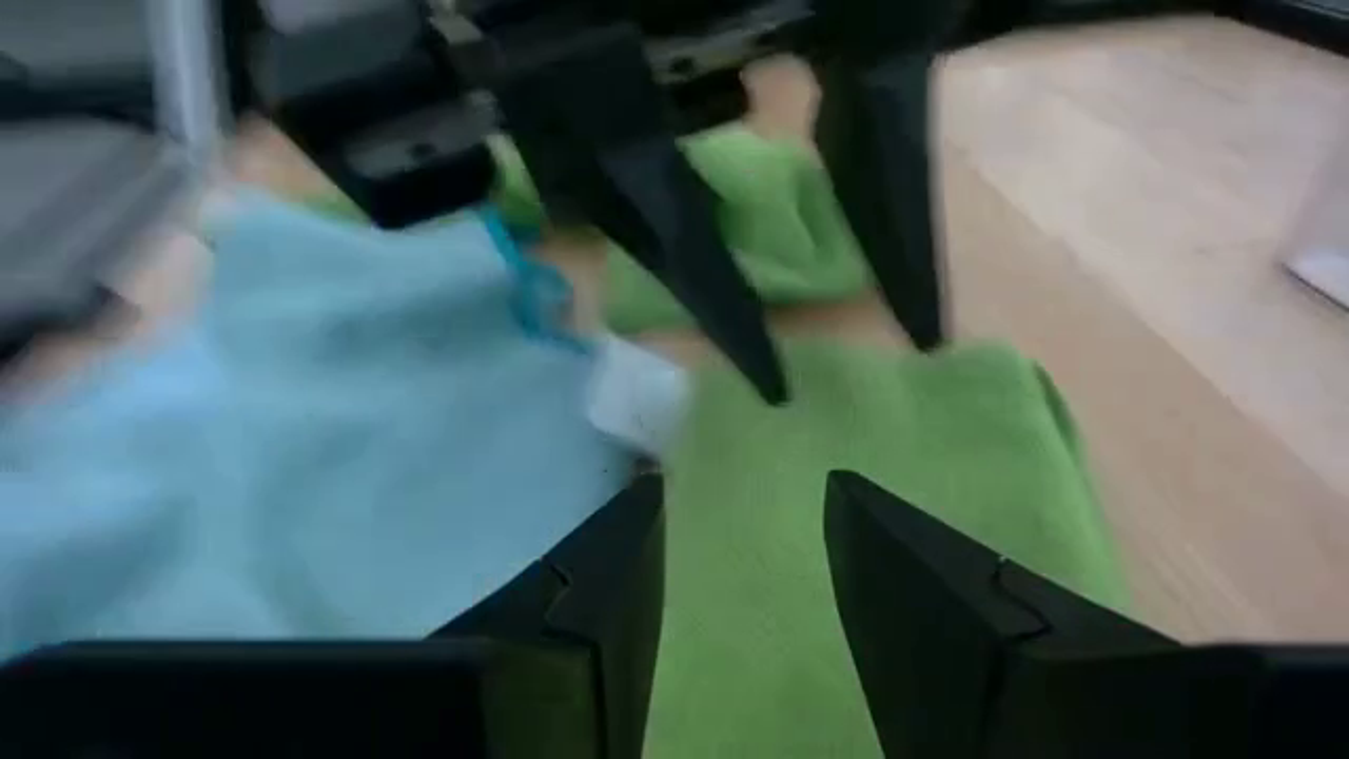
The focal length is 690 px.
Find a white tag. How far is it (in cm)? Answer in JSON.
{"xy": [639, 380], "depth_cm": 21.5}
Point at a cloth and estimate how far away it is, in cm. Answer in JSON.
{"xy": [949, 422], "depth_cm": 19.5}
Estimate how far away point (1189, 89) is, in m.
0.418
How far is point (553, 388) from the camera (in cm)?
21.9
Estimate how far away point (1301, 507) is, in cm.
18.7
